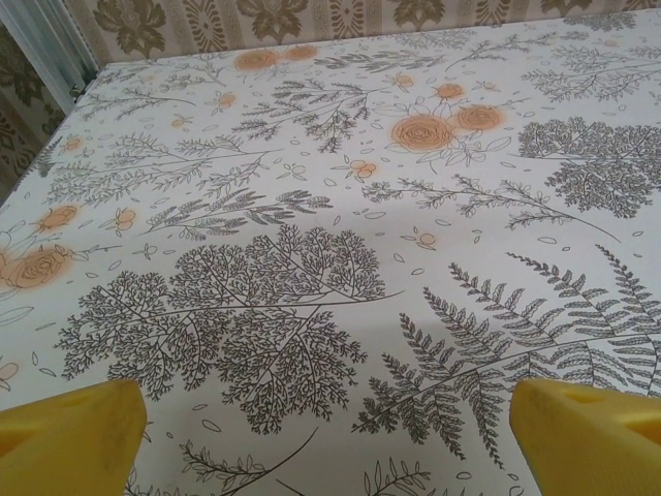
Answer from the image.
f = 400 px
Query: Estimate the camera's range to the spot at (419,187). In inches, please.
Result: Around 9.2 in.
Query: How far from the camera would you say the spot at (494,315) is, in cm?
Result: I'd estimate 17.6 cm.
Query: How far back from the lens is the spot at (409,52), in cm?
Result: Somewhere near 34.2 cm.
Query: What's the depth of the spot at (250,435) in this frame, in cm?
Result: The spot at (250,435) sits about 15.4 cm away.
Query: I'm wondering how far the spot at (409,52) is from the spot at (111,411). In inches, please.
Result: Estimated: 13.7 in.
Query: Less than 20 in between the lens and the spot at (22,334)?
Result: yes
